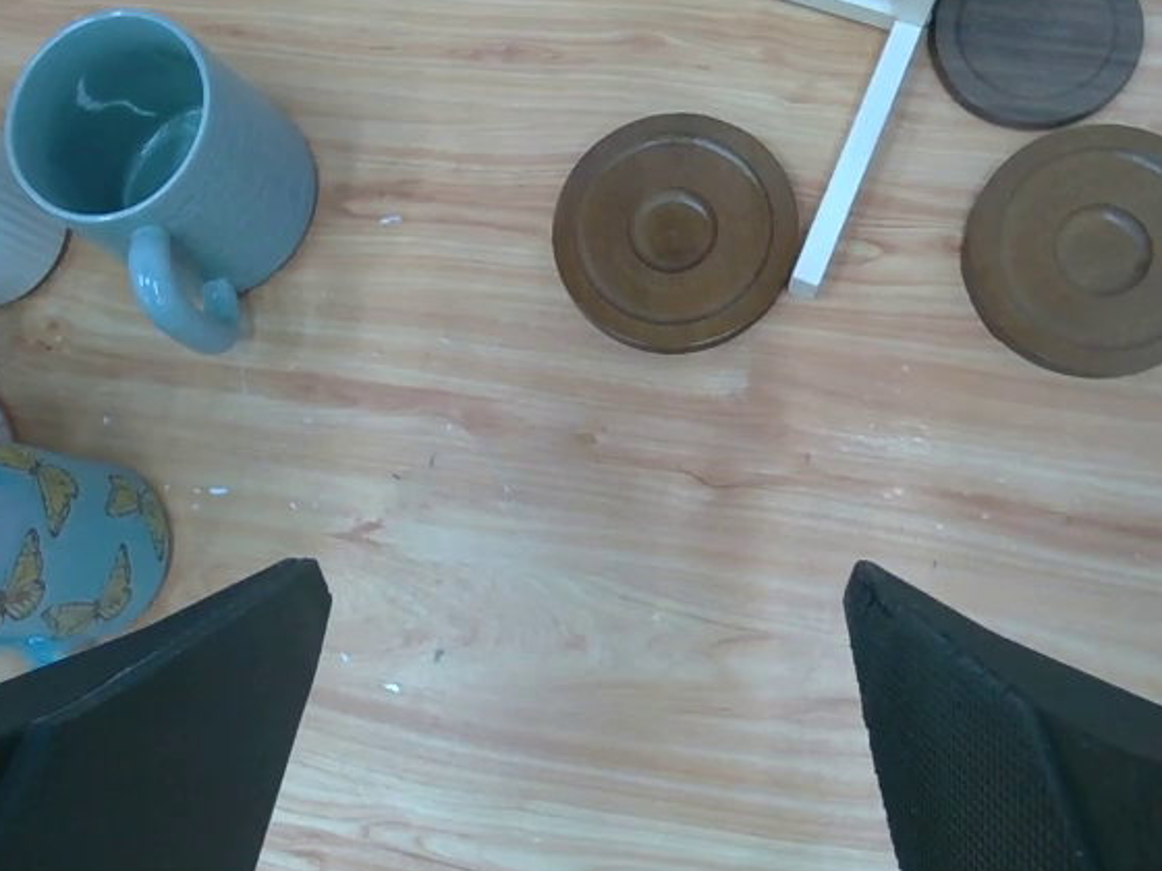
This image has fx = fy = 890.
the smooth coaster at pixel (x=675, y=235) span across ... 10.8 cm
